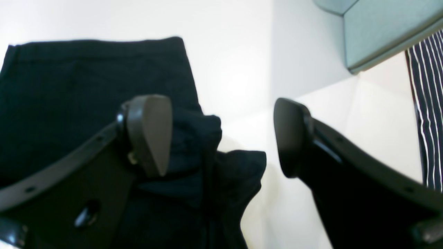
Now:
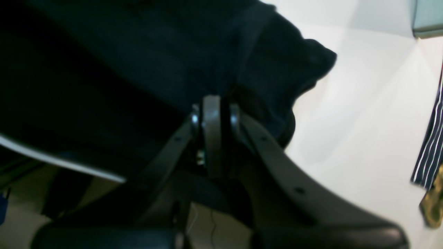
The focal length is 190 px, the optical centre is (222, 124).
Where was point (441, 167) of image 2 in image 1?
out of view
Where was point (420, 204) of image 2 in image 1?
out of view
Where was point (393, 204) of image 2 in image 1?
out of view
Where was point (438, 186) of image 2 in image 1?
out of view
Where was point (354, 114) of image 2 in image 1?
hidden
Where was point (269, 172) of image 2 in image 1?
on the gripper
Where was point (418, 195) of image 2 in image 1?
out of view
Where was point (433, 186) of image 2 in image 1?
out of view
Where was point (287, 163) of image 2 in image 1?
on the gripper
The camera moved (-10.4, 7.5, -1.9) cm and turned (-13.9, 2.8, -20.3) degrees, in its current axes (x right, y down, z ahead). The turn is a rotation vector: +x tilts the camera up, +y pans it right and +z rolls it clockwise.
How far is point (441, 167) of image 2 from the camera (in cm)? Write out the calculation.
In image 1: out of view, so can't triangulate
Estimated depth ≈ 36.9 cm
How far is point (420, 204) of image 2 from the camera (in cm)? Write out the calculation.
In image 1: out of view, so can't triangulate
Estimated depth ≈ 35.8 cm
